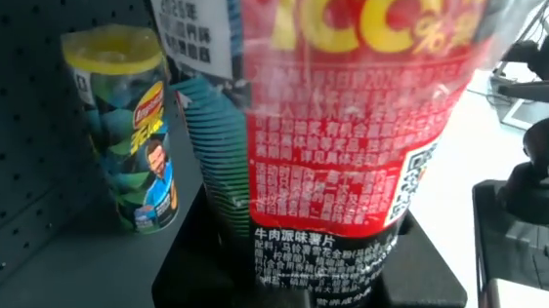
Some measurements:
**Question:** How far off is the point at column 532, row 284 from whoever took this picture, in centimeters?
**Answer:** About 26.7 centimeters

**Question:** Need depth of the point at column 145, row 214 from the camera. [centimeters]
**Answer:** About 29.8 centimeters

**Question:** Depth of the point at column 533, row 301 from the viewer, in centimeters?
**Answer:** About 25.3 centimeters

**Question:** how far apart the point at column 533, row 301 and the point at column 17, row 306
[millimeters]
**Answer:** About 413 millimeters

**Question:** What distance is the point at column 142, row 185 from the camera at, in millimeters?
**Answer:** About 275 millimeters

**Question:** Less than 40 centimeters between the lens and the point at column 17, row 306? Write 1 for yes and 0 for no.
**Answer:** 1

